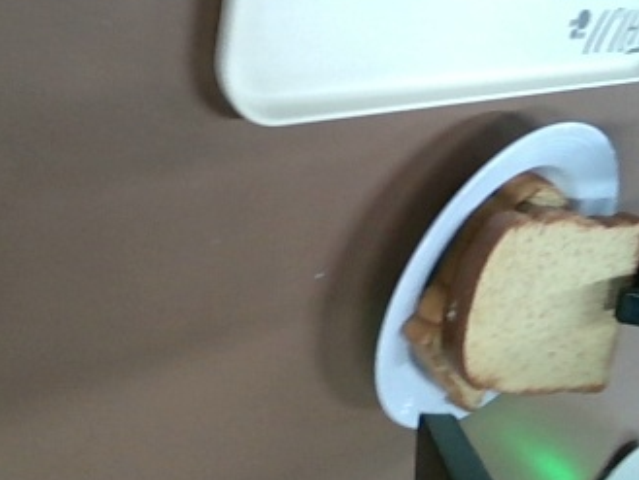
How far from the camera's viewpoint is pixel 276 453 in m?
0.477

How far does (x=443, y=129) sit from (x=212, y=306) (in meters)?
0.164

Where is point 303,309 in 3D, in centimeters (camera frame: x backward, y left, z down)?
(-42.5, 0.9, 3.8)

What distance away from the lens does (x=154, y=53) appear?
0.929 feet

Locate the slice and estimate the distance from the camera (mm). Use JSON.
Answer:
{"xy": [546, 304], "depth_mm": 451}

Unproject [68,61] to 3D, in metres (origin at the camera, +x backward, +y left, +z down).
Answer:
(-0.261, 0.091, -0.065)

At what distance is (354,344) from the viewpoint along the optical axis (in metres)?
0.477

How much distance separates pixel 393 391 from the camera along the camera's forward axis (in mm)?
469

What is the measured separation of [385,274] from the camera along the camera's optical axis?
463 mm

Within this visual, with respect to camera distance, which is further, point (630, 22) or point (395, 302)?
point (630, 22)

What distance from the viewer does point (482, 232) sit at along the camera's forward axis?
16.59 inches

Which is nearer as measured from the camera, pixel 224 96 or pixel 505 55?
pixel 224 96

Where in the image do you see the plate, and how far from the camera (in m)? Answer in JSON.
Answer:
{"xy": [422, 274], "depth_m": 0.433}

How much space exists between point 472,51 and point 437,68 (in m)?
0.026

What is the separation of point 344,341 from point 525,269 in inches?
4.51

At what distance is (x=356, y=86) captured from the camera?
14.32 inches

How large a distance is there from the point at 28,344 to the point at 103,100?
0.365 ft

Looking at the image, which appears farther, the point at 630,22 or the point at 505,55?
the point at 630,22

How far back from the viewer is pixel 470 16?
1.294ft
